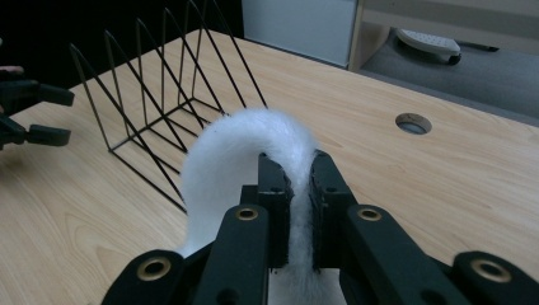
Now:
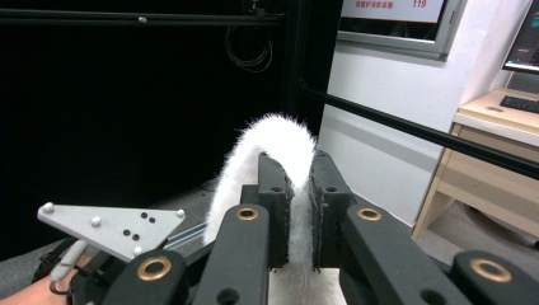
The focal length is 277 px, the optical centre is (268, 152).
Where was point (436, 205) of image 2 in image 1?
[365, 43]
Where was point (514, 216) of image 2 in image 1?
[425, 24]
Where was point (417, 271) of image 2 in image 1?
on the gripper
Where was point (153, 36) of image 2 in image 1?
out of view
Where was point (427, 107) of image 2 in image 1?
out of view
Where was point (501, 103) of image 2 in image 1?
out of view
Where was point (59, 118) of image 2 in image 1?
out of view
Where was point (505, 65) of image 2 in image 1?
out of view
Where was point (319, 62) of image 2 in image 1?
out of view
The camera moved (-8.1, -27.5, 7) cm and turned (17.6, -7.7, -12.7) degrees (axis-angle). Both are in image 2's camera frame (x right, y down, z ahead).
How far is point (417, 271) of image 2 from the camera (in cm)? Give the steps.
Match in image 1: it moves with the camera, so can't triangulate
Depth: about 5.1 cm
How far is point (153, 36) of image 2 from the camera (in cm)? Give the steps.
Match in image 1: out of view, so can't triangulate
Depth: about 114.2 cm
